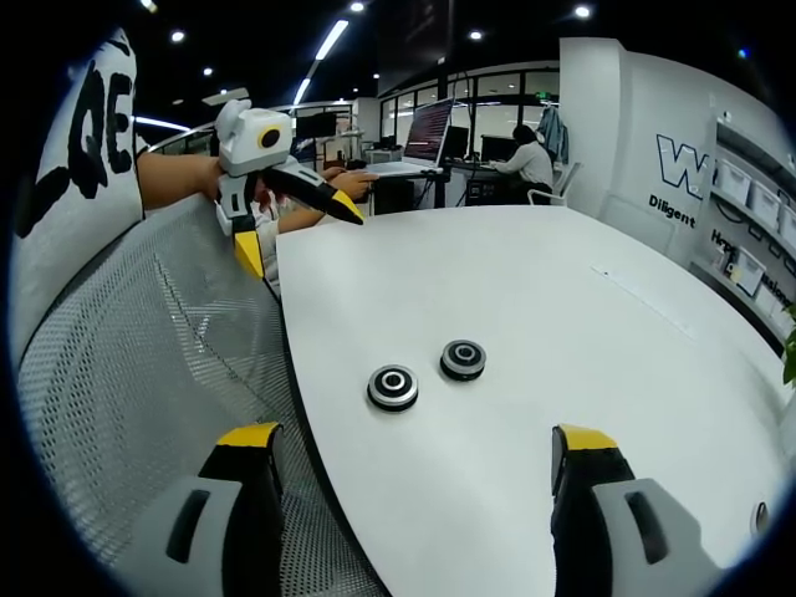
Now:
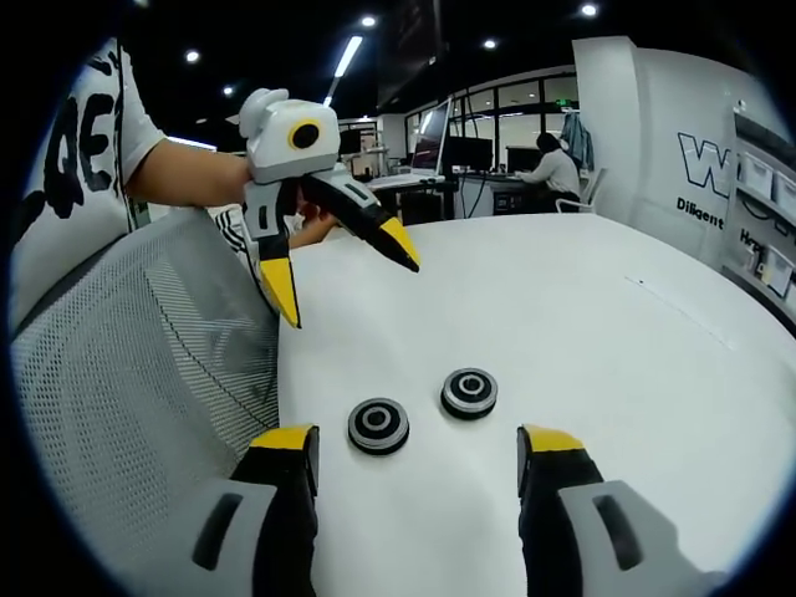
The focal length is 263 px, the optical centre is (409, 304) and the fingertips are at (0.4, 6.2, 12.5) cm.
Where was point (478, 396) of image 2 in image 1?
[470, 361]
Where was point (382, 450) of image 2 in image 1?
[398, 407]
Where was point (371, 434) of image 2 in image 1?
[389, 393]
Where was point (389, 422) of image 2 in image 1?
[404, 383]
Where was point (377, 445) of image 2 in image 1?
[394, 402]
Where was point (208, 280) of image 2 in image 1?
[215, 264]
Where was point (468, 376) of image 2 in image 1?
[462, 345]
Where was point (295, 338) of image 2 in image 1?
[298, 316]
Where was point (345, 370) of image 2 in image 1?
[341, 339]
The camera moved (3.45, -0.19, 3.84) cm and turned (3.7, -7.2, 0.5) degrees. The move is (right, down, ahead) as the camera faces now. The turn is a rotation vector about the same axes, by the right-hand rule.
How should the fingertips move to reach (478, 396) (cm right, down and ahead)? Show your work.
In image 1: (470, 361)
Lens distortion: small
With the camera's turn undone = (470, 361) rotated by (-3.7, 7.2, -0.5) degrees = (508, 381)
Parallax in x = 508 - 478 = 30 px
Pixels from centre = 508 - 409 = 99 px
Depth = (focal length * move right - pixels from centre * move ahead) / parallax = (263 * 3.45 - 99 * 3.84) / 30 = (907.35 - 380.16) / 30 = 527.19 / 30 = 17.6 cm
Right of the camera ~ 4.9 cm
Down from the camera ~ 6.5 cm
From the fingertips = (right, down, depth) - fingertips = (4.9, 6.5, 17.6) - (0.4, 6.2, 12.5) = (4.5, 0.3, 5.1) cm
Is that point where the fingertips would close? no
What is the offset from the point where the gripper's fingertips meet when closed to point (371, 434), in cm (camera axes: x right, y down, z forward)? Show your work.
In image 1: (389, 393)
Lens distortion: small
With the camera's turn undone = (389, 393) rotated by (-3.7, 7.2, -0.5) degrees = (423, 412)
Parallax in x = 423 - 371 = 52 px
Pixels from centre = 423 - 409 = 14 px
Depth = (focal length * move right - pixels from centre * move ahead) / parallax = (263 * 3.45 - 14 * 3.84) / 52 = (907.35 - 53.76) / 52 = 853.59 / 52 = 16.4 cm
Right of the camera ~ -2.6 cm
Down from the camera ~ 8.9 cm
From the fingertips = (right, down, depth) - fingertips = (-2.6, 8.9, 16.4) - (0.4, 6.2, 12.5) = (-3.0, 2.7, 3.9) cm
Is that point where the fingertips would close? no
